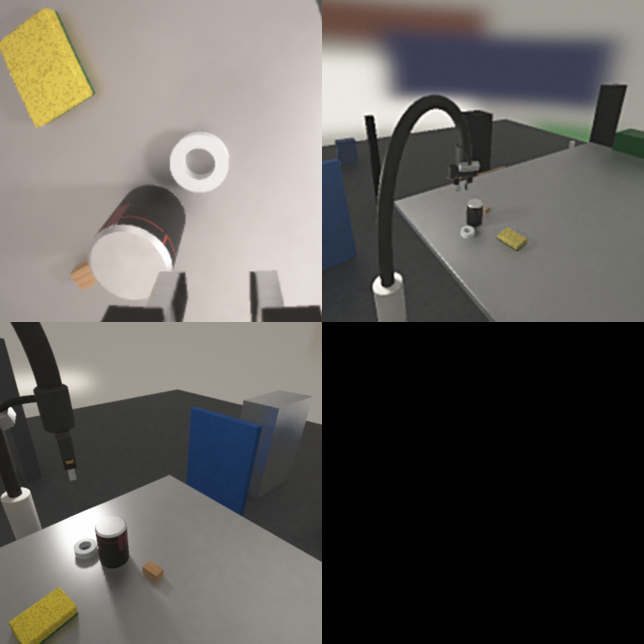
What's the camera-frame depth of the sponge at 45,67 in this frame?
334 millimeters

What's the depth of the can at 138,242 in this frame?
268 millimeters

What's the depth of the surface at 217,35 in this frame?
321 millimeters

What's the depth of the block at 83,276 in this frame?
394 millimeters

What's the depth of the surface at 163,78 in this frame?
341 millimeters

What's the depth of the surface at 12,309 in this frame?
466 millimeters

